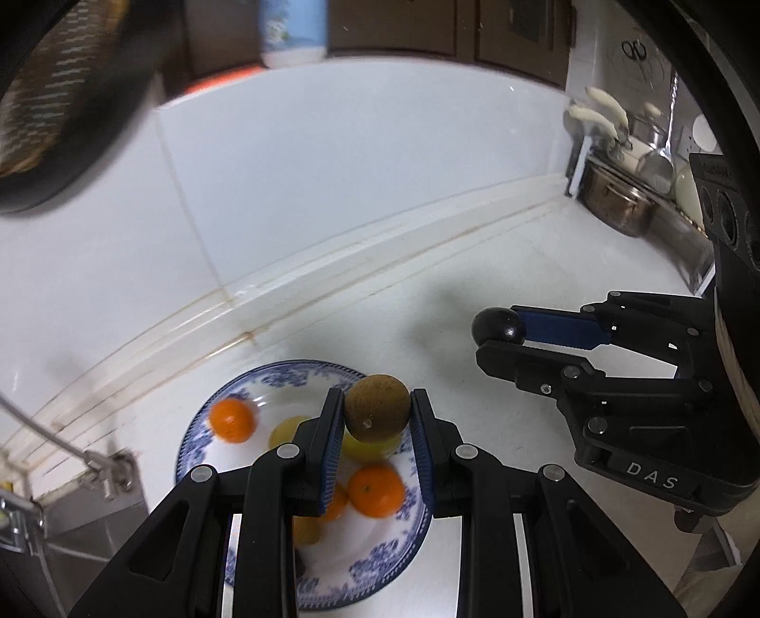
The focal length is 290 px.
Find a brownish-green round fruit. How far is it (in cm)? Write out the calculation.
Location: (378, 404)
Edge pixels: (377, 374), (377, 441)
Size in pixels = 441 - 374 = 67 px
Real size ≈ 2.7 cm
Depth = focal length × real size / size in pixels = 290 × 2.7 / 67 = 11.7 cm
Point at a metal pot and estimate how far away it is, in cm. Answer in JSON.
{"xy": [605, 194], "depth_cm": 43.1}
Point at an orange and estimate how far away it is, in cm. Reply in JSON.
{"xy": [375, 487], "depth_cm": 17.3}
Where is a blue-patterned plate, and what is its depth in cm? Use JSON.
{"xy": [360, 554], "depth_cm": 16.3}
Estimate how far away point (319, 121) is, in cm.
20.5
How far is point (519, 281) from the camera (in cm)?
34.9
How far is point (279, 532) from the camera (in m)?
0.05
